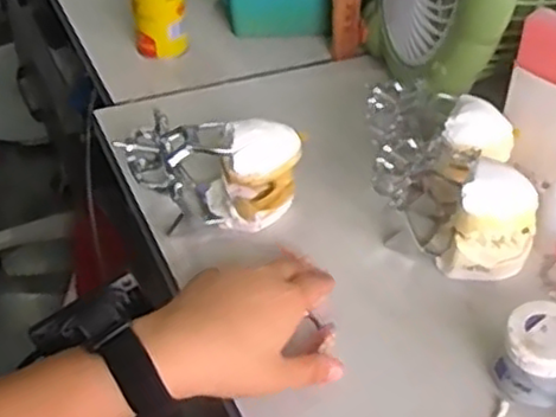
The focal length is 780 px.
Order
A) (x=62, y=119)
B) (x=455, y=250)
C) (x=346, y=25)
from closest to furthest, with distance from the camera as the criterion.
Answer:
(x=455, y=250), (x=346, y=25), (x=62, y=119)

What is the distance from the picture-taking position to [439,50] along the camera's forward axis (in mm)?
645

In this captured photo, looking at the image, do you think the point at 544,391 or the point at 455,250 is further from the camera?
the point at 455,250

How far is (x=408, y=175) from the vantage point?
1.894 ft

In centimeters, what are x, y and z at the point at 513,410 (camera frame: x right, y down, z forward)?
(14.9, 12.7, 48.3)

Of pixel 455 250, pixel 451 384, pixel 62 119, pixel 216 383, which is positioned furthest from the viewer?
pixel 62 119

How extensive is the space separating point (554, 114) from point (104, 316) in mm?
374

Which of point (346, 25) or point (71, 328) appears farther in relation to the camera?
point (346, 25)

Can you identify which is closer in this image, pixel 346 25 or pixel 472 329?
pixel 472 329

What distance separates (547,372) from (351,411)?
0.403ft

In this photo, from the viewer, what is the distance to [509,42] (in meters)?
0.636

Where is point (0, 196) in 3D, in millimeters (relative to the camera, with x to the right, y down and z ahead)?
(-657, -29, 1918)

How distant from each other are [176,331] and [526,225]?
10.55 inches

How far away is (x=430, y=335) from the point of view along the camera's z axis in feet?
1.761

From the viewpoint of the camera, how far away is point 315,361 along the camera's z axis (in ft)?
1.604

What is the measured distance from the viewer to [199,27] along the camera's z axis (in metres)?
0.919

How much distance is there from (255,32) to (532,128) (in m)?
0.349

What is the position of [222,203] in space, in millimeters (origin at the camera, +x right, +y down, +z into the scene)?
(-45, -4, 641)

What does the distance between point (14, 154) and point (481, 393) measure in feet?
5.337

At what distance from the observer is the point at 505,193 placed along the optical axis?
0.550 meters

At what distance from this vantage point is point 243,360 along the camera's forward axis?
0.450m

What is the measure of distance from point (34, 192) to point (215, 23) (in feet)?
3.788

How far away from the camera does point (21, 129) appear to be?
1.382 m
